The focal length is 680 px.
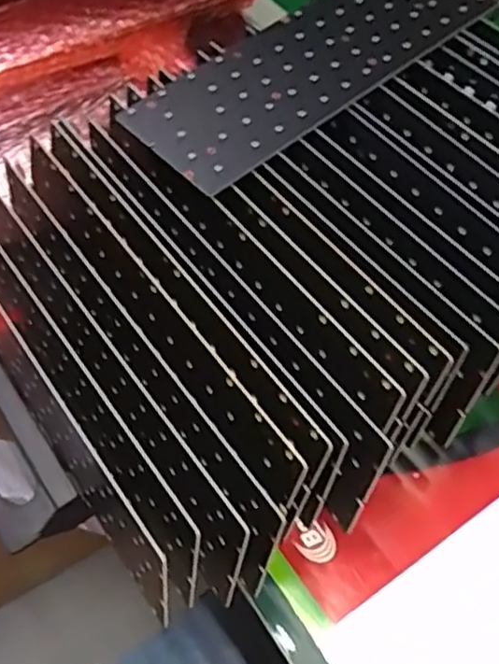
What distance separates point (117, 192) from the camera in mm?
406

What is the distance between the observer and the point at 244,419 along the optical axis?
0.33m

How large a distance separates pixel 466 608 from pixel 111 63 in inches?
17.53

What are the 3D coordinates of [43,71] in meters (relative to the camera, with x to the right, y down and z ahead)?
(-0.150, -0.190, 0.504)

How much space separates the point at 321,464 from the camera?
1.037 ft

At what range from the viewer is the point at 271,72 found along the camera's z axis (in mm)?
448

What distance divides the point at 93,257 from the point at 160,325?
70 millimetres

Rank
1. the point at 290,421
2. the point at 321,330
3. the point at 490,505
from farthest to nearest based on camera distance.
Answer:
the point at 490,505, the point at 321,330, the point at 290,421

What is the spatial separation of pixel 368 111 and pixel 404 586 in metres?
0.29

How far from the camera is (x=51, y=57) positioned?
50.1 centimetres

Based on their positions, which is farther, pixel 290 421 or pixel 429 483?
pixel 429 483

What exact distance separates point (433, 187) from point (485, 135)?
5.7cm

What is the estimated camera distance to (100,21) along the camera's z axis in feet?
1.67

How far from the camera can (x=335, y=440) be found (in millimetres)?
309

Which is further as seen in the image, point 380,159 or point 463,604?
point 380,159

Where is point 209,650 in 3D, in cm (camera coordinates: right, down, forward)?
(-3.0, 24.1, 51.5)

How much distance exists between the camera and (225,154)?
41.2 centimetres

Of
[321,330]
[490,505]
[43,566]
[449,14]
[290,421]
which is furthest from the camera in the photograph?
[43,566]

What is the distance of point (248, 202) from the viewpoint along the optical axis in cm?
40.0

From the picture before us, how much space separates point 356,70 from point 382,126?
4.4 centimetres

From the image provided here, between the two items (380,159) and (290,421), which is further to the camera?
(380,159)

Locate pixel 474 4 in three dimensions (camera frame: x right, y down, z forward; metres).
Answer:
(0.159, -0.232, 0.486)

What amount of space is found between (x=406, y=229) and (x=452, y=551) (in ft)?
0.61
